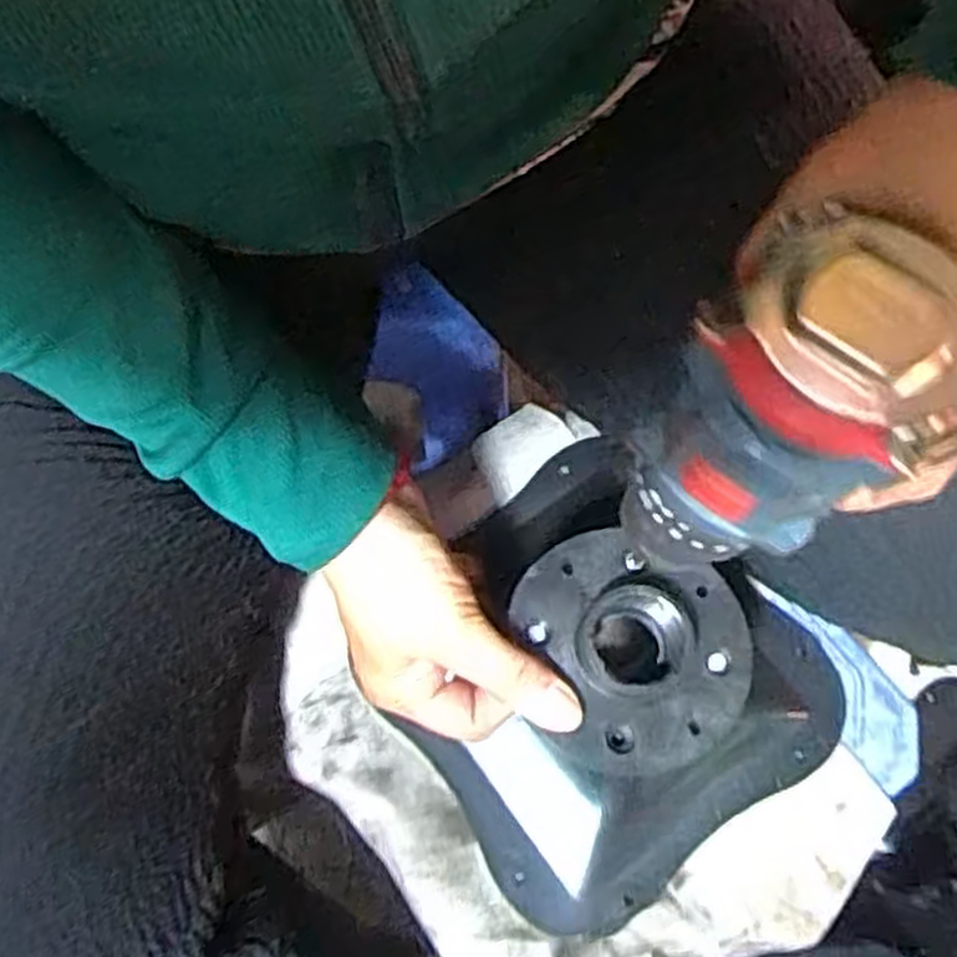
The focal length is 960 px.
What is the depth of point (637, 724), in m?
0.366
